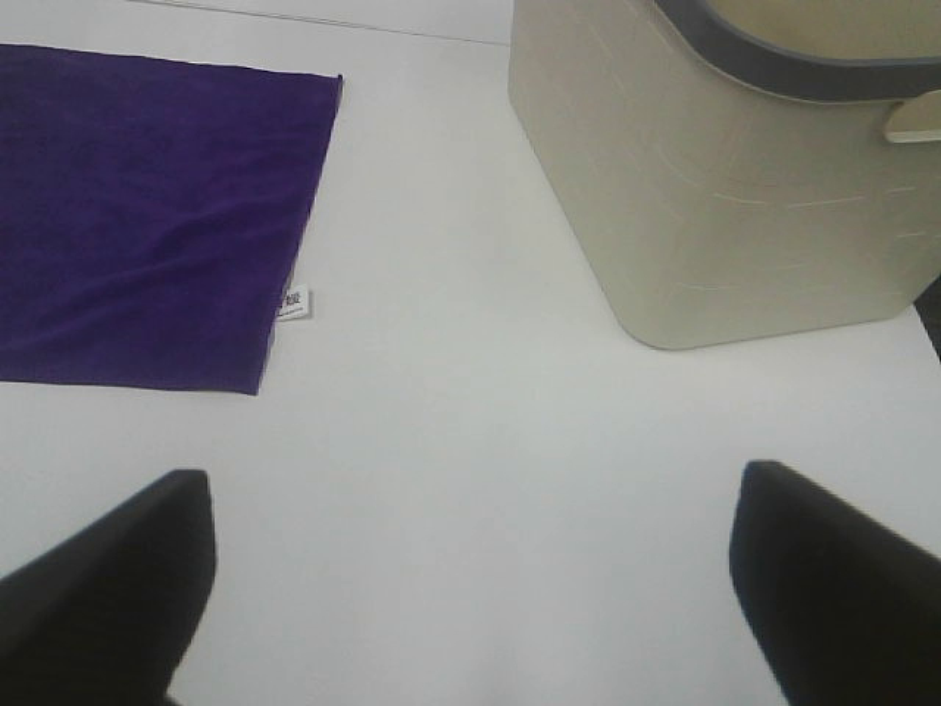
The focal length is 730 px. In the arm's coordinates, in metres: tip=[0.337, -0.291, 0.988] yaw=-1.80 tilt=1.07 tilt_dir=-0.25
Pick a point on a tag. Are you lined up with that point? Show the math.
Tag: pixel (297, 303)
Where the gripper would land if lowered straight down: below the picture
Offset right in the picture: about -0.090 m
Offset up in the picture: about 0.257 m
Picture right, in the arm's axes = (cos(yaw), sin(yaw)) = (cos(-1.80), sin(-1.80)) = (-0.227, -0.974)
Picture up, in the arm's axes = (-sin(yaw), cos(yaw)) = (0.974, -0.227)
Move = offset right * picture right + offset up * picture up = -0.090 * (-0.227, -0.974) + 0.257 * (0.974, -0.227) = (0.271, 0.029) m
Target = tip + move = (0.337, -0.291) + (0.271, 0.029) = (0.608, -0.262) m
Distance to move = sqrt(0.271^2 + 0.029^2) = 0.273 m
Lined up (within 0.02 m)? 0.273 >= 0.02, so no
